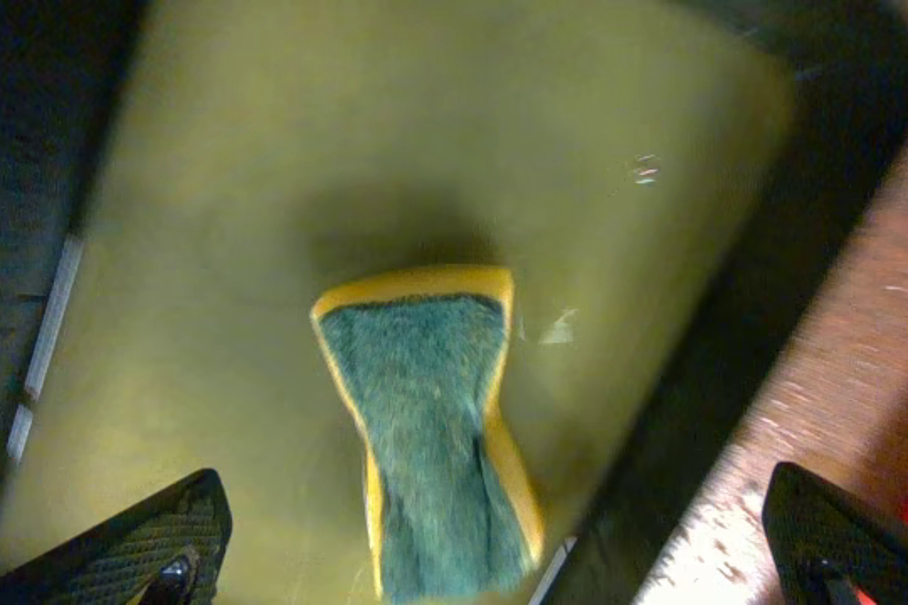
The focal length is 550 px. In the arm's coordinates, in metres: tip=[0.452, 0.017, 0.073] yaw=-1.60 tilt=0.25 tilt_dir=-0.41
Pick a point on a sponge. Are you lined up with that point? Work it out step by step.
Sponge: pixel (411, 326)
Spot straight below the gripper: (478, 387)
Gap right in the picture: about -0.018 m
Gap up in the picture: about 0.017 m
Picture right, in the arm's axes = (cos(yaw), sin(yaw)) = (cos(-1.60), sin(-1.60)) = (-0.029, -1.000)
Picture up, in the arm's axes = (-sin(yaw), cos(yaw)) = (1.000, -0.029)
Move = gap right * picture right + gap up * picture up = -0.018 * (-0.029, -1.000) + 0.017 * (1.000, -0.029) = (0.018, 0.018) m
Target = tip + move = (0.452, 0.017) + (0.018, 0.018) = (0.470, 0.035) m
Length of the move = sqrt(0.018^2 + 0.018^2) = 0.025 m
Lined up (within 0.02 m)? 0.025 >= 0.02, so no
